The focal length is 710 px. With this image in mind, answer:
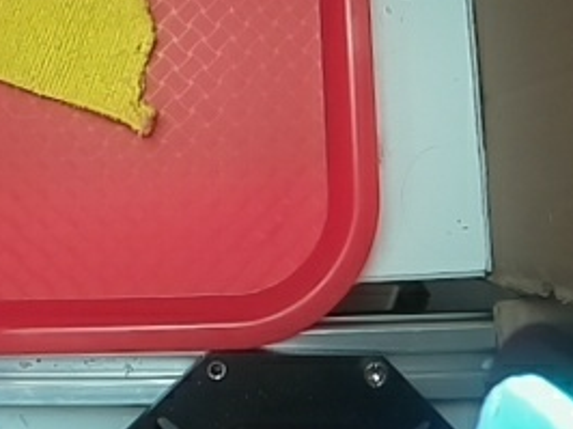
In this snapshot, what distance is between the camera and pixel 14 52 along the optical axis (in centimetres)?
26.1

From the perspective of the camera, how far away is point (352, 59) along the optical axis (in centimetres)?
27.1

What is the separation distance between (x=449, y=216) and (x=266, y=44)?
9.8 cm

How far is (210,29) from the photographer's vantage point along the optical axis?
0.896ft

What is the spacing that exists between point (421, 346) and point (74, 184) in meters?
0.15

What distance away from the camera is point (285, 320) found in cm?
27.1

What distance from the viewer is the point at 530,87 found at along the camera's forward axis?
247 mm

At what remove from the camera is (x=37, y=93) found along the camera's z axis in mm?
267

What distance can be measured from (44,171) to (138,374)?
0.285 ft

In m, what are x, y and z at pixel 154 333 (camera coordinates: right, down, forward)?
(-0.049, 0.044, 0.266)

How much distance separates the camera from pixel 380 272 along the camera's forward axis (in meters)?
0.29

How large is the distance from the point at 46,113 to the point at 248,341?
0.12 metres

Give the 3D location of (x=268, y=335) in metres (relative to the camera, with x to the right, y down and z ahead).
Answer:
(-0.007, 0.045, 0.272)

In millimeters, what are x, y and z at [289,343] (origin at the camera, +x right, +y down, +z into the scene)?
(1, 50, 282)

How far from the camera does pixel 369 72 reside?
0.27 metres

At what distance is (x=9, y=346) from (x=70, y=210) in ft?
0.18

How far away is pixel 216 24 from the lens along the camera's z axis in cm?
27.3
